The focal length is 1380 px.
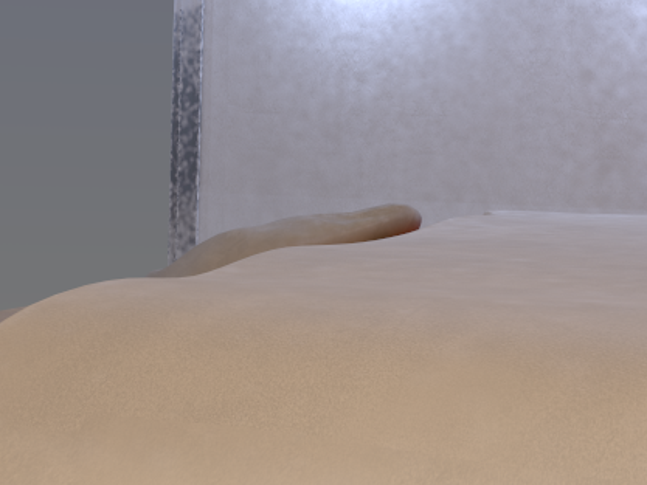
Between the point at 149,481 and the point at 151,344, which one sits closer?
the point at 149,481

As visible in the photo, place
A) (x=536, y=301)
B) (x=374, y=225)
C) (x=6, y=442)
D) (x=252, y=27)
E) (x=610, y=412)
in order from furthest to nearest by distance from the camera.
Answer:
1. (x=252, y=27)
2. (x=374, y=225)
3. (x=536, y=301)
4. (x=6, y=442)
5. (x=610, y=412)

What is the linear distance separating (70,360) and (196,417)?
11cm

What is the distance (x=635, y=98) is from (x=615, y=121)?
8 cm

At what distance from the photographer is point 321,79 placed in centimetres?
395

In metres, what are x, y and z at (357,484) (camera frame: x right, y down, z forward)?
(0.02, 0.13, 0.74)

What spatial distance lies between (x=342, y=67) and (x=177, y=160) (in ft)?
1.90

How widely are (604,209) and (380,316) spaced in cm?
294

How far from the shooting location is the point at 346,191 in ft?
12.9

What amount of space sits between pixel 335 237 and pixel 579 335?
109 centimetres

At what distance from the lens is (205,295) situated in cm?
93

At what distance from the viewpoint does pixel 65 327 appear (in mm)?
881

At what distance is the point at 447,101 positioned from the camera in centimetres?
384

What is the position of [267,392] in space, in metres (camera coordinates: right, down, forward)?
(-0.03, 0.09, 0.80)

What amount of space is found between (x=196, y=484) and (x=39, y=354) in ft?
0.53

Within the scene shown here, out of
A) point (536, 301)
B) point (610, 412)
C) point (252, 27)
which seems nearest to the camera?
point (610, 412)

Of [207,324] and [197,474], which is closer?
[197,474]

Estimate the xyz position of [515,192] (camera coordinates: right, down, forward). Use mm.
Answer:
(525, -136, 3789)

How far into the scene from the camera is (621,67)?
3.68 meters

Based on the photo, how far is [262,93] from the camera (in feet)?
13.2

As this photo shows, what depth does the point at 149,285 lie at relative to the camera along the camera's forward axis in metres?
0.97

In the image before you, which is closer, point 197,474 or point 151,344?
point 197,474

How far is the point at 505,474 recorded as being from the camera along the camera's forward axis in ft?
2.38
